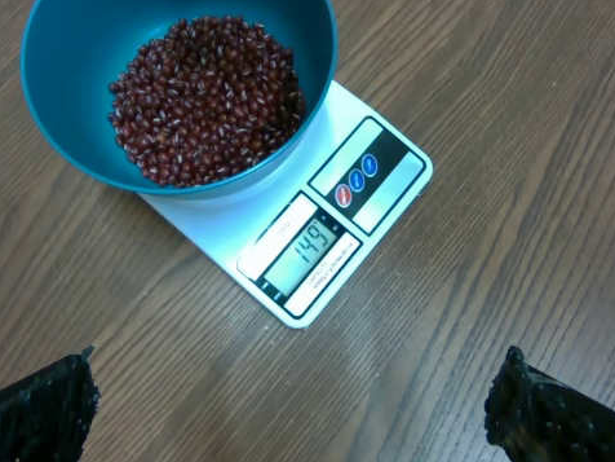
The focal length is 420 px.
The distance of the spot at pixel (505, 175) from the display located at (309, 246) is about 0.156 m.
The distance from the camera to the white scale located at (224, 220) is 0.280 m.
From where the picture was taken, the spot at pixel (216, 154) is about 0.254 m away.
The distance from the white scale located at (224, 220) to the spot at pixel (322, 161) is 0.078 m.
